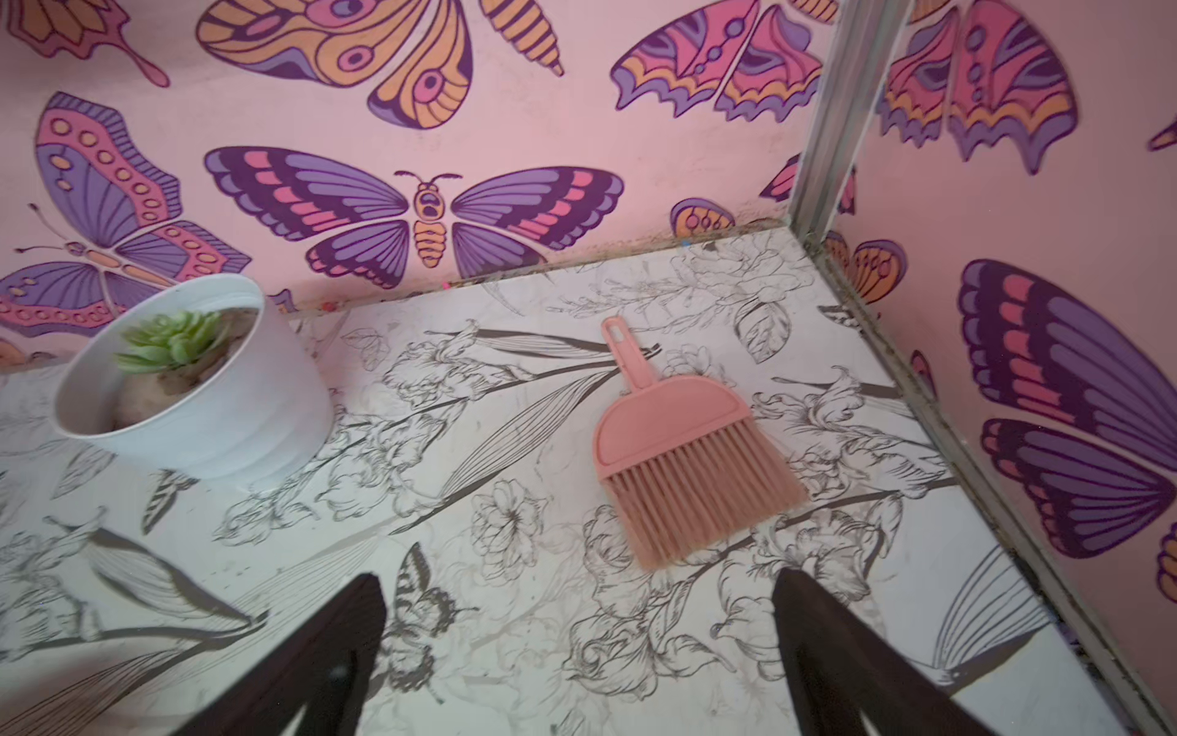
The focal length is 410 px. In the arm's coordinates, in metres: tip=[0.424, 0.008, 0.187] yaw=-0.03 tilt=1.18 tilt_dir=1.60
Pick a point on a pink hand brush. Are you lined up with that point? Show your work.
Pink hand brush: pixel (688, 446)
Going straight down, the gripper lands at: (621, 681)
Gap right in the image ≈ 0.055 m
Gap up in the image ≈ 0.125 m
Image right, in the arm's axes = (cos(yaw), sin(yaw)) = (cos(-0.03), sin(-0.03)) = (1.000, -0.030)
Image up, in the arm's axes = (-sin(yaw), cos(yaw)) = (0.030, 1.000)
Move = gap right * image right + gap up * image up = 0.055 * (1.000, -0.030) + 0.125 * (0.030, 1.000) = (0.059, 0.123) m
New position = tip + move = (0.424, 0.008) + (0.059, 0.123) = (0.483, 0.131) m
Distance to move = sqrt(0.059^2 + 0.123^2) = 0.136 m
Lined up (within 0.02 m)? 0.136 >= 0.02, so no
